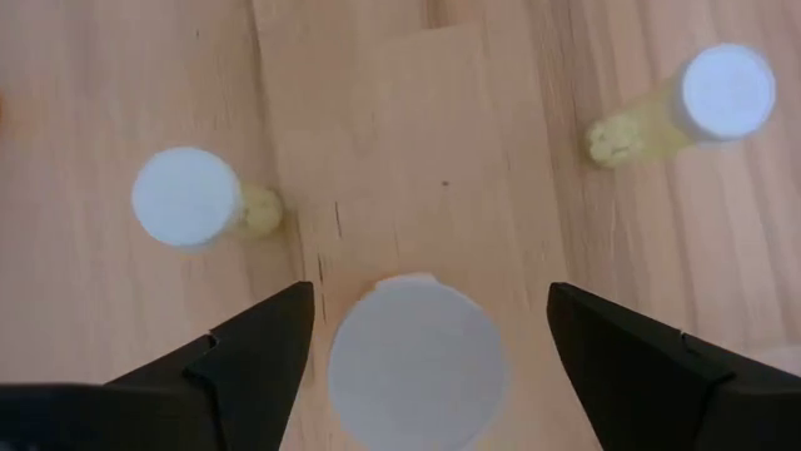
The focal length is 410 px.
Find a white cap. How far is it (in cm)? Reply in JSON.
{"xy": [416, 365], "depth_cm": 9.9}
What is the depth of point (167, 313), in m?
0.166
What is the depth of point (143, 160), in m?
0.168
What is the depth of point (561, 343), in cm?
9.9
